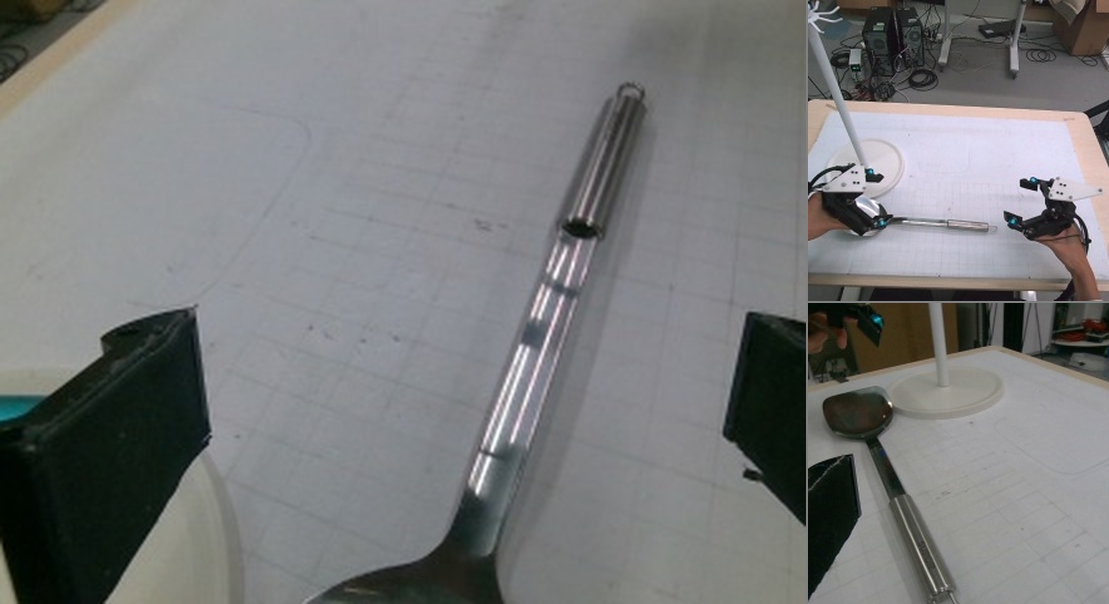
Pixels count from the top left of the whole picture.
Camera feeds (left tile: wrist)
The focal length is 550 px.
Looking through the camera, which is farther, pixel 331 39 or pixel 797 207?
pixel 331 39

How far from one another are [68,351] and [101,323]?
18mm

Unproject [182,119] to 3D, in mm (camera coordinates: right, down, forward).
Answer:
(-140, -116, 348)

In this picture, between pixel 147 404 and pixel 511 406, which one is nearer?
pixel 147 404

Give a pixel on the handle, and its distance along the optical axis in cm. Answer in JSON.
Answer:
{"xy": [533, 340], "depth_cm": 22.8}

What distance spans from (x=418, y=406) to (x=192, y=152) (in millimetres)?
216

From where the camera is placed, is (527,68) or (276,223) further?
(527,68)

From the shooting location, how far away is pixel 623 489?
0.625 ft

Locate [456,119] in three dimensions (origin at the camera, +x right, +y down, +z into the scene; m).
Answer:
(0.032, -0.106, 0.316)

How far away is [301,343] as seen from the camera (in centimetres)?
24.1

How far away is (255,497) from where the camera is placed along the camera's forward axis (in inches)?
8.07

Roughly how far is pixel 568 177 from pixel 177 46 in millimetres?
305

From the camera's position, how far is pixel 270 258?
10.72 inches

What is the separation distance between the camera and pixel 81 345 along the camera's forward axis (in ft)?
0.836

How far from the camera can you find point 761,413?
83 mm

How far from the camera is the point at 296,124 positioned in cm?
33.1

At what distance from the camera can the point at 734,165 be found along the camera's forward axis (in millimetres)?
272

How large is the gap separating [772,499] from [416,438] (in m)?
0.124
